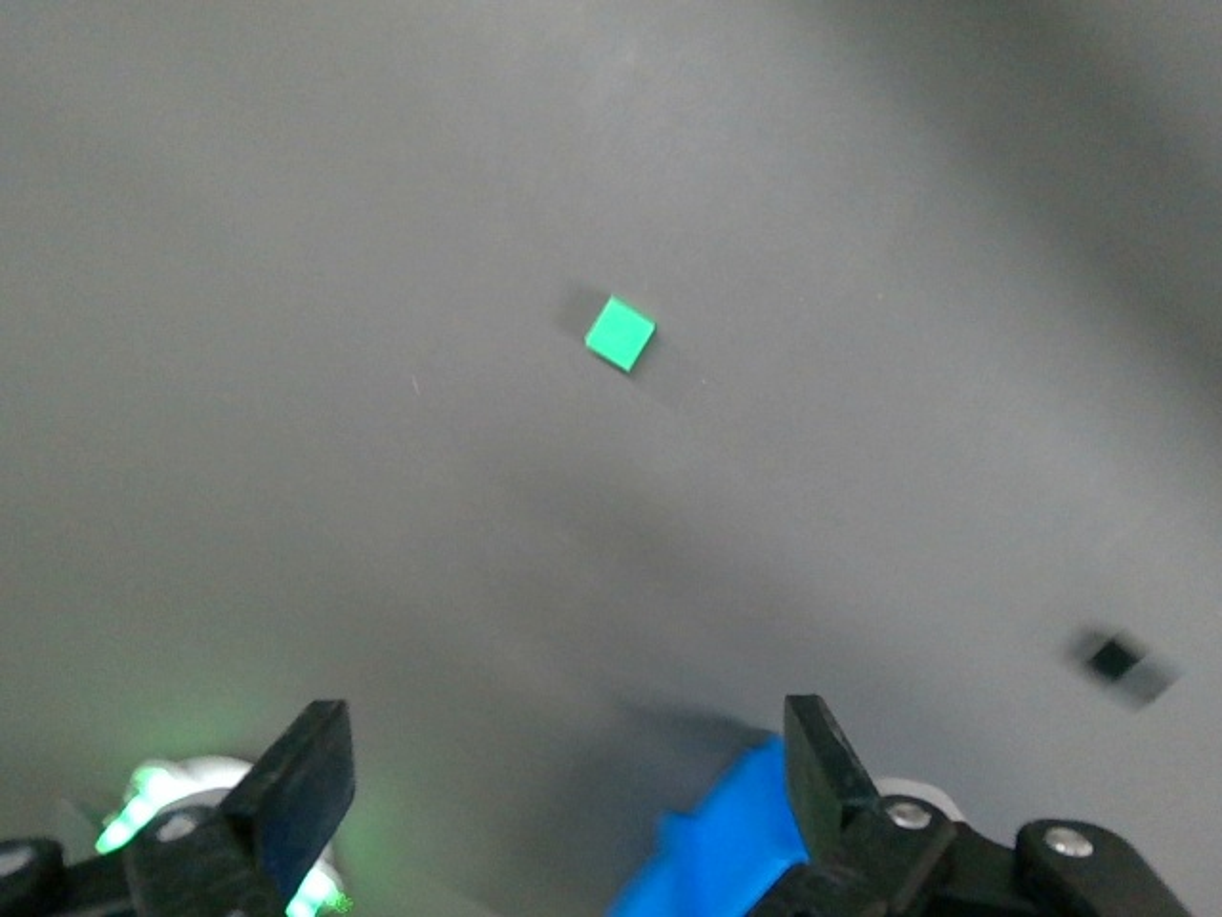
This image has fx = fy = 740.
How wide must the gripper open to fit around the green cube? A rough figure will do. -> About 4 centimeters
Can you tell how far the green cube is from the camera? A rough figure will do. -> About 52 centimeters
